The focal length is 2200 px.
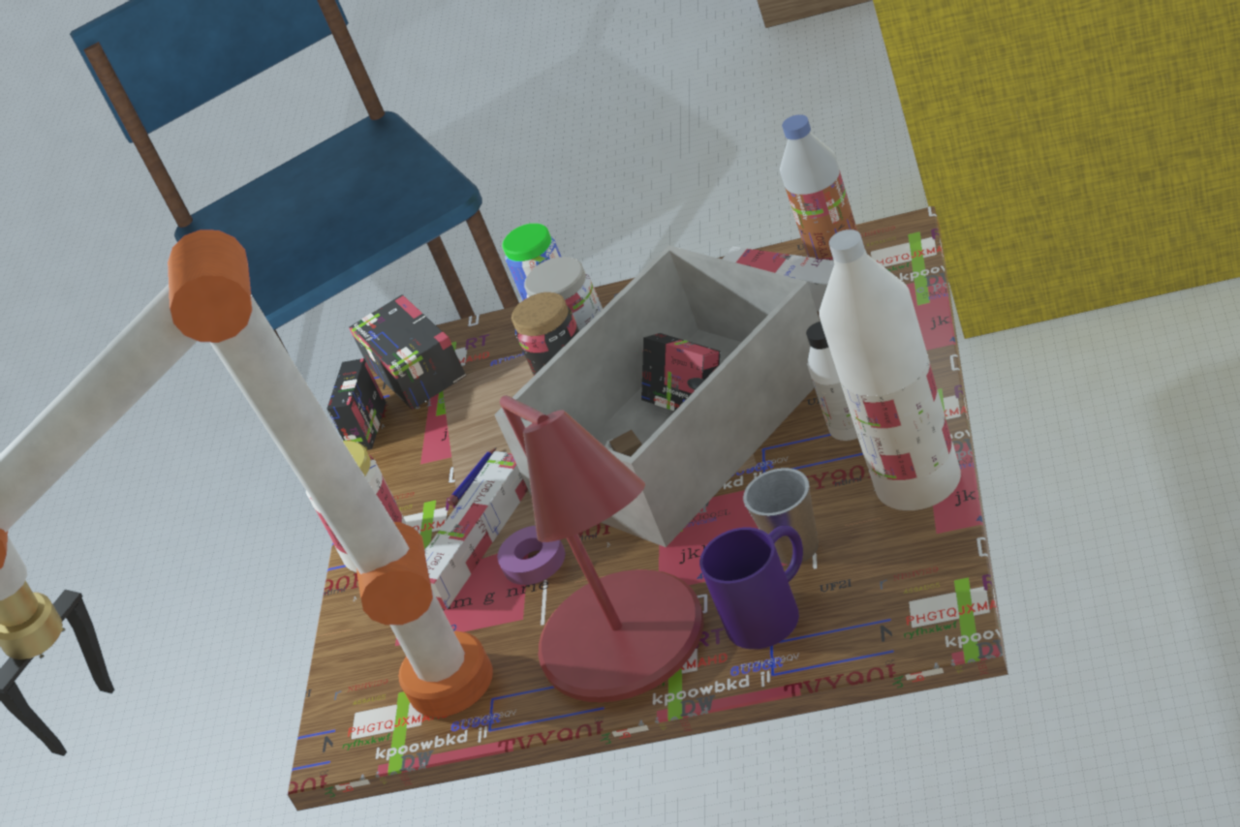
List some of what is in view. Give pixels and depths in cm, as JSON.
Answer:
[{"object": "mug", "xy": [753, 585], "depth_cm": 206.8}, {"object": "cup", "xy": [784, 508], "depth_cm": 220.9}]

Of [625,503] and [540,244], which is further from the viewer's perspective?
[540,244]

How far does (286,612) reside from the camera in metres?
3.618

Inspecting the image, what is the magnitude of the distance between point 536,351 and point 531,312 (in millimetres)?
43

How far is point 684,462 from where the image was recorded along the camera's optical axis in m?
2.258

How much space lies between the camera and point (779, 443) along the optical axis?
7.674 feet

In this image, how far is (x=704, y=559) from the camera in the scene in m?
2.107

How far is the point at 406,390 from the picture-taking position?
101.10 inches

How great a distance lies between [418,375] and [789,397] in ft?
1.528

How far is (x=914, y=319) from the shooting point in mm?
2084

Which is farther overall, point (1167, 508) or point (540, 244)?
point (1167, 508)

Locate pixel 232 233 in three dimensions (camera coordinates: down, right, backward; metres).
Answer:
(-0.299, -0.645, -3.666)

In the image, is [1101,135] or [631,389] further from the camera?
[1101,135]

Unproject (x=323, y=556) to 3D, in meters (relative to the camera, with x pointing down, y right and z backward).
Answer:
(0.240, -0.499, -3.698)

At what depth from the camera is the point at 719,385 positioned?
7.444 ft

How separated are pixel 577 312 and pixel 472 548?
0.314m

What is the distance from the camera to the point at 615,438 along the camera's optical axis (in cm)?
238.0

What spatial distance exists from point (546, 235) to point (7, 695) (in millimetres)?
849
